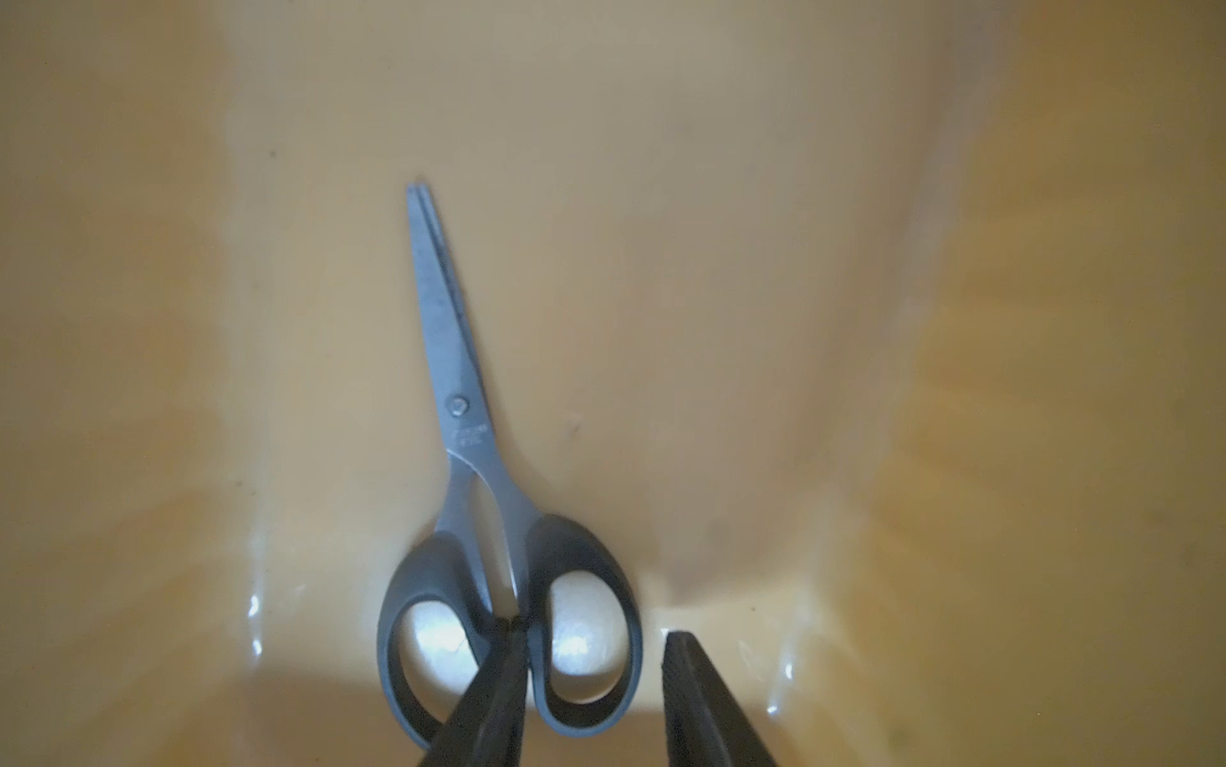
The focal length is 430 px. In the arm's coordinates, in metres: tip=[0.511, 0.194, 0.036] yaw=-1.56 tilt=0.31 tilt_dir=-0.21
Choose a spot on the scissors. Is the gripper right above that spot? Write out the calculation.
Scissors: at (551, 544)
Spot straight below the gripper: (593, 612)
Offset right in the image ≈ -0.011 m
Offset up in the image ≈ 0.019 m
Image right, in the arm's axes = (cos(yaw), sin(yaw)) = (cos(-1.56), sin(-1.56)) = (0.011, -1.000)
Image up, in the arm's axes = (-sin(yaw), cos(yaw)) = (1.000, 0.011)
Move = offset right × image right + offset up × image up = -0.011 × (0.011, -1.000) + 0.019 × (1.000, 0.011) = (0.019, 0.011) m
New position = tip + move = (0.511, 0.194) + (0.019, 0.011) = (0.530, 0.205) m
Length of the move = √(0.019² + 0.011²) = 0.022 m
Lined up (within 0.02 m)? 0.022 ≥ 0.02, so no
